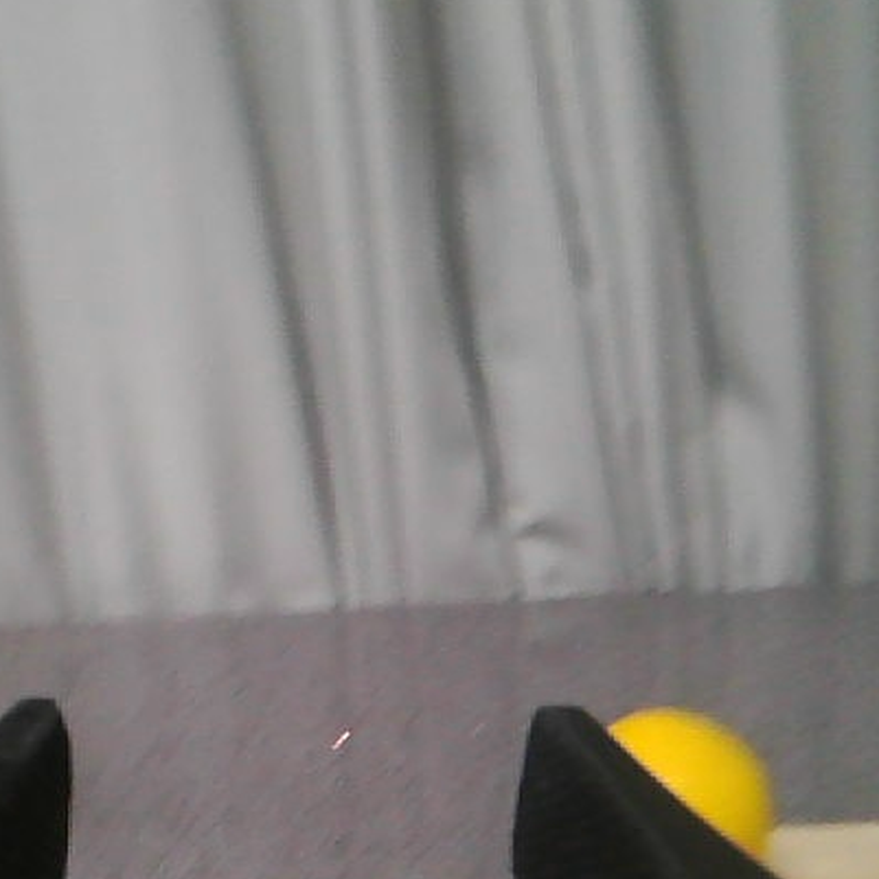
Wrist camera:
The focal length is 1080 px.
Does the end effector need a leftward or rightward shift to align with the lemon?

From the hand's current position, the lemon is to the right.

